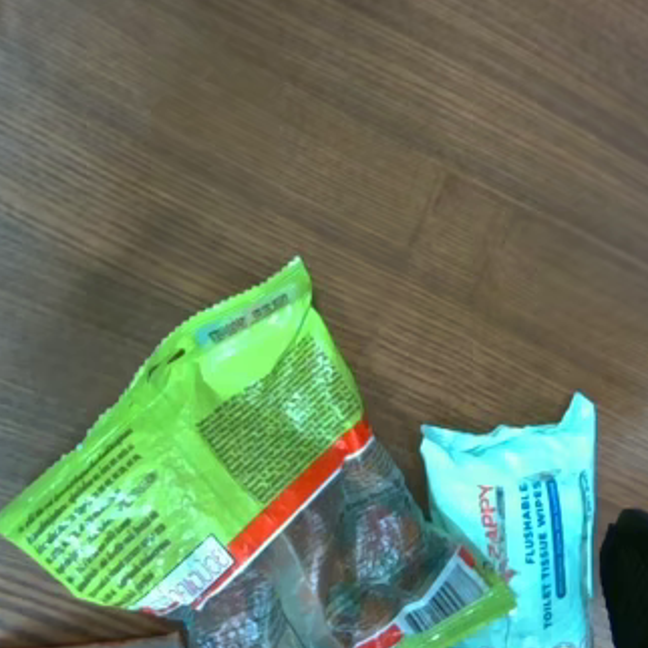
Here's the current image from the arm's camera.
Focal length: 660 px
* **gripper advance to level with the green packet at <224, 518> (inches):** 4.0
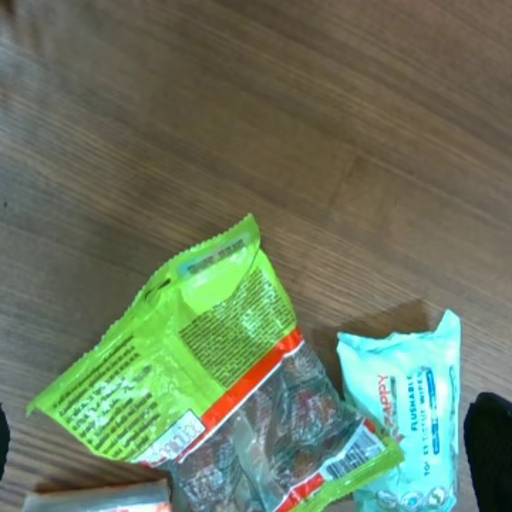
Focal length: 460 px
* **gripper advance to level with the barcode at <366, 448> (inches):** 4.4
